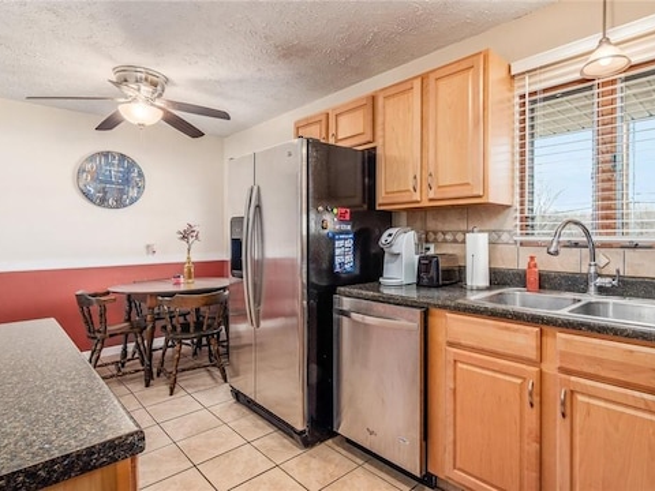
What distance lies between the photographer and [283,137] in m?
3.97

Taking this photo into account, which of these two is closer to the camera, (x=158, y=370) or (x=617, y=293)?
(x=617, y=293)

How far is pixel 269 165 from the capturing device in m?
2.41

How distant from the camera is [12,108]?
3.67 metres

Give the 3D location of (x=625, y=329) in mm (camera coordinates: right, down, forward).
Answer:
(964, 271, 1165)

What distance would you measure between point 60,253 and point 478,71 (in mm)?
3908

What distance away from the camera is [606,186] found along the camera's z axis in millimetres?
1811

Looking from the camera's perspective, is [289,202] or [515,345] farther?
[289,202]

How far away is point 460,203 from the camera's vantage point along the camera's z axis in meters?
2.07

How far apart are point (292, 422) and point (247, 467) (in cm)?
33

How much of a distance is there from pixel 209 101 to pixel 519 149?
2713 mm

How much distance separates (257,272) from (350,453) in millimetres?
1194

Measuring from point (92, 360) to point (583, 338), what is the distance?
3709 millimetres

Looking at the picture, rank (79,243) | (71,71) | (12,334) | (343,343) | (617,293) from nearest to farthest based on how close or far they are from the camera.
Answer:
1. (12,334)
2. (617,293)
3. (343,343)
4. (71,71)
5. (79,243)

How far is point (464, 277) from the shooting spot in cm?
231

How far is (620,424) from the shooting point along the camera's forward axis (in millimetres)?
1188

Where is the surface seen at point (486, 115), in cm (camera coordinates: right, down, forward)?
(83, -68, 195)

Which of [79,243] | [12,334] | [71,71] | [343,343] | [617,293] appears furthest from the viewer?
[79,243]

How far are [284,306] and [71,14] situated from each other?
1.96 m

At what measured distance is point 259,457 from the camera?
2157 millimetres

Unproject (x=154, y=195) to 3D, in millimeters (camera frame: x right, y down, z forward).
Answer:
(-1836, -536, 4355)

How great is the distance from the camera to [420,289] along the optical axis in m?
2.05

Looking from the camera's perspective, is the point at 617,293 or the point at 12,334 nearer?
the point at 12,334
